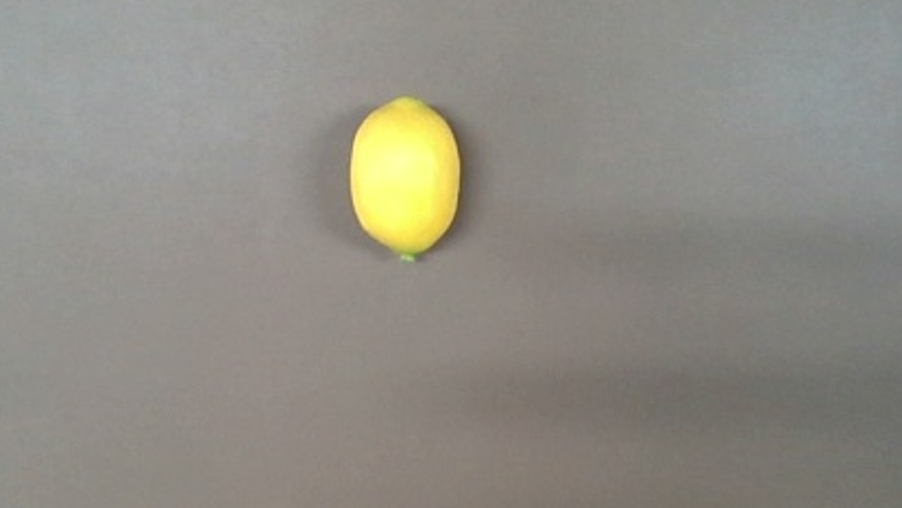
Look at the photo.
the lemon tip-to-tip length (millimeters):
90
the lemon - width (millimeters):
59
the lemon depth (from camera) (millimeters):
451
